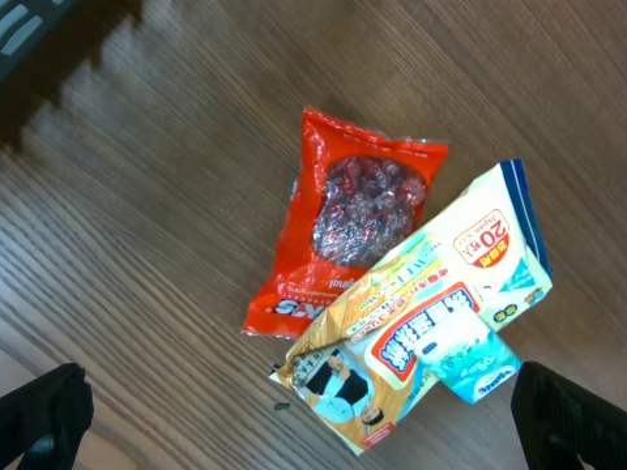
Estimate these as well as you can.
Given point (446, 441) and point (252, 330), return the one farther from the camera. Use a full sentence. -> Between point (446, 441) and point (252, 330), the object deeper in the scene is point (446, 441).
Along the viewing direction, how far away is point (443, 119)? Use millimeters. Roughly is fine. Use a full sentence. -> Seen from the camera, point (443, 119) lies at a depth of 317 millimetres.
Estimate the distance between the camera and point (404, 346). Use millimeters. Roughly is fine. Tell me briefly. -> The distance from the camera to point (404, 346) is 306 millimetres.
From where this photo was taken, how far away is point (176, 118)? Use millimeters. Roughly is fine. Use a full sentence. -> As far as I can tell, point (176, 118) is 279 millimetres from the camera.
